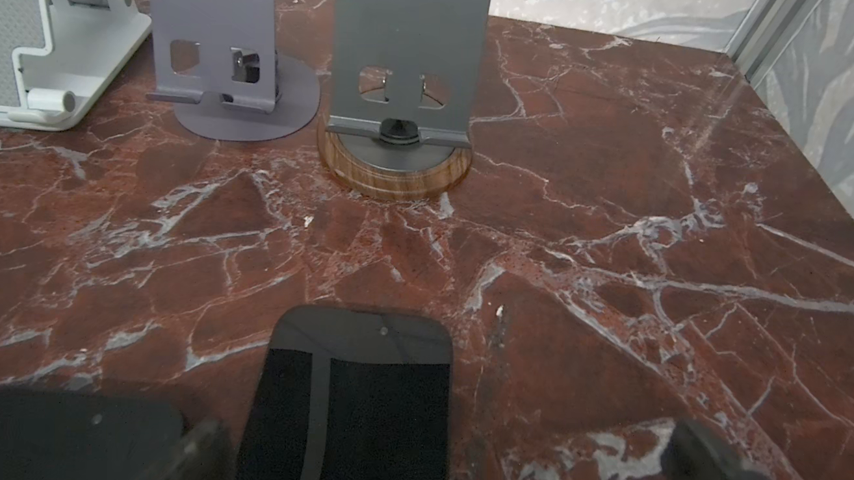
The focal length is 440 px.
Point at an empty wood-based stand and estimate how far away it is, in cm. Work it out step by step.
Location: (411, 17)
Edge pixels: (334, 32), (483, 49)
Apparent size = sqrt((483 - 334)**2 + (49 - 32)**2) = 150 px
Real size ~ 6.8 cm
Distance from the camera = focal length * real size / apparent size = 440 * 6.8 / 150 = 19.9 cm
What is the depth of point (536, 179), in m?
0.265
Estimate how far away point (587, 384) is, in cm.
18.7
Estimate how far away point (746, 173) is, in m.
0.303
